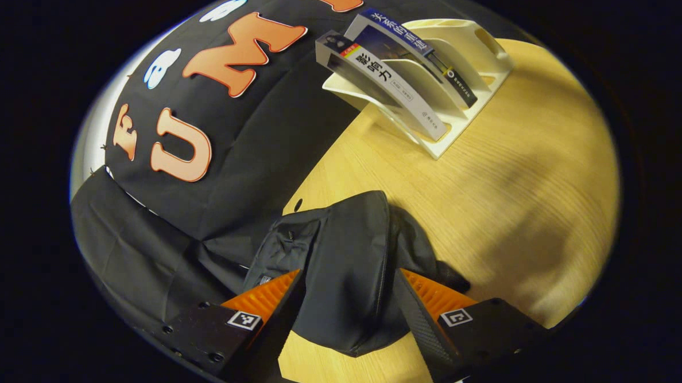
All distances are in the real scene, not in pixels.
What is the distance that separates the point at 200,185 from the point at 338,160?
621 mm

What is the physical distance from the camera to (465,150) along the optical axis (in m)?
0.214

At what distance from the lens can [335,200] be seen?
1.459 feet

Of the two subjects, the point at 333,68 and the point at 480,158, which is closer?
the point at 480,158

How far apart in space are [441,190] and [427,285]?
16.4cm

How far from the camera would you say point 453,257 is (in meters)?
0.166

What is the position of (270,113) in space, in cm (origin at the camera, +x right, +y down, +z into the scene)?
(-24.0, -30.2, 54.1)

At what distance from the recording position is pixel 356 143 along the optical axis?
515 millimetres

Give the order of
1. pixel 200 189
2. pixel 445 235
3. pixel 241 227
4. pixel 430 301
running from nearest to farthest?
pixel 430 301 < pixel 445 235 < pixel 200 189 < pixel 241 227

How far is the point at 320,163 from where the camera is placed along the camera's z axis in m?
0.688

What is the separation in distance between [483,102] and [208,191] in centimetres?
96.1

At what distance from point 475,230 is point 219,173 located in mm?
812

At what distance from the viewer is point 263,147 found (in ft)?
2.022

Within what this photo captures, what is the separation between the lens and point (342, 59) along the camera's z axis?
0.193 m

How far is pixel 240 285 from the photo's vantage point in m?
0.672

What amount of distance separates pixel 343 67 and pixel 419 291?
333mm

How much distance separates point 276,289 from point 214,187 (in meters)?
0.760

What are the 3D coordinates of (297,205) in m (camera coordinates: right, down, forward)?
(-0.161, 0.058, 0.654)

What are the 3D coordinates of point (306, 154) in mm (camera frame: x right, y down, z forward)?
(-132, -163, 687)

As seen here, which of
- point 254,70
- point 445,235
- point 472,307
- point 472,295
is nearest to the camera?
point 472,307

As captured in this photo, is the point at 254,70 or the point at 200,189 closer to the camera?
the point at 254,70

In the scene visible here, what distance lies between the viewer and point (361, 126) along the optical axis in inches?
21.69

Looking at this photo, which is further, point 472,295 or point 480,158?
point 480,158
